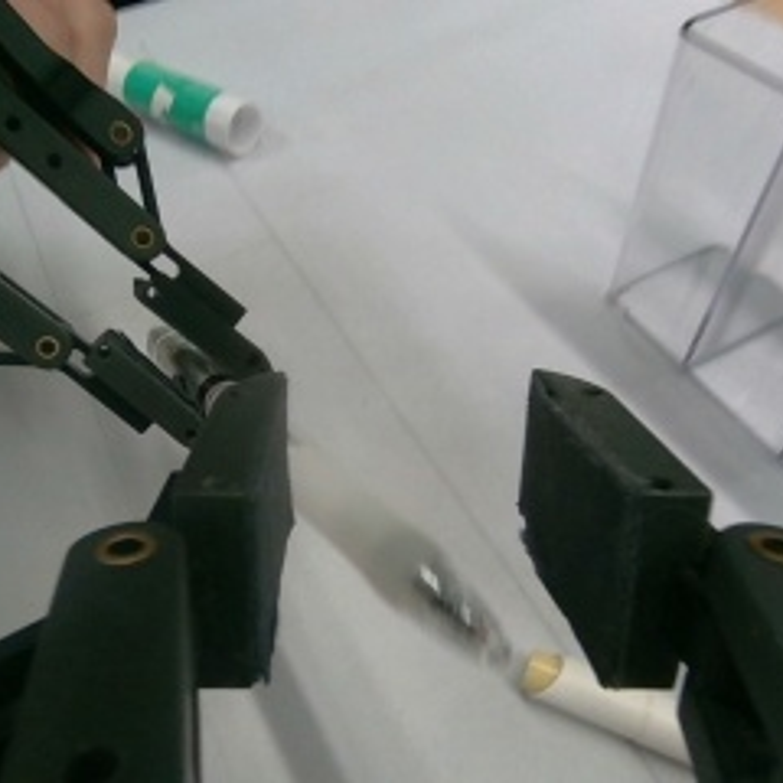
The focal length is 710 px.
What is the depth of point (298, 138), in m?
0.344
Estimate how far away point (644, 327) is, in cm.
25.3
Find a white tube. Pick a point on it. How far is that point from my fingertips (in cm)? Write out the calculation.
Where the fingertips would meet: pixel (400, 431), depth: about 11.2 cm
White tube: pixel (190, 106), depth: about 33.2 cm
Forward = object depth - fingertip depth = 33.2 - 11.2 = 22.0 cm
Right of the fingertips: about -8.1 cm
Down from the fingertips: about -14.0 cm
Straight-line distance = sqrt(forward^2 + right^2 + down^2) = sqrt(22.0^2 + (-8.1)^2 + (-14.0)^2) = 27.3 cm
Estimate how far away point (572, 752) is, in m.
0.174
